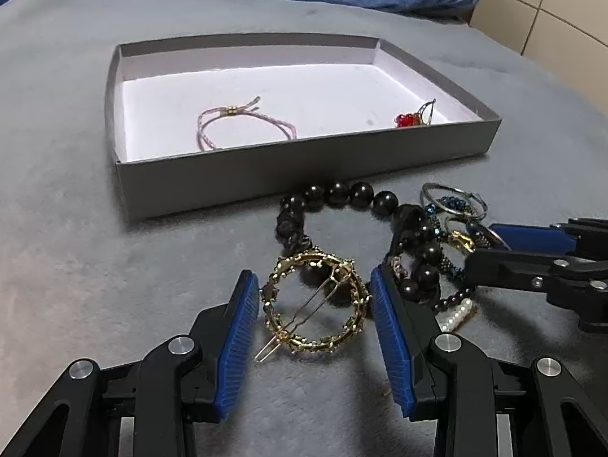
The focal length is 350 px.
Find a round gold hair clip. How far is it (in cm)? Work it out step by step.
Position in the image: (342, 277)
Edges: (301, 251), (315, 351)
Size in pixels = √((315 - 301)² + (351 - 251)²) = 101 px
Physical size ≈ 3.9 cm
Distance from the camera = focal length × physical size / size in pixels = 350 × 3.9 / 101 = 13.5 cm
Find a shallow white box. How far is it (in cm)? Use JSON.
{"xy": [342, 90], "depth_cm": 32.2}
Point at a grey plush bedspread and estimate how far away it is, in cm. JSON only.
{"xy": [22, 244], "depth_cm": 12.9}
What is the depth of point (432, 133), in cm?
22.5
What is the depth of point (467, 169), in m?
0.263
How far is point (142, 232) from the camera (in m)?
0.156
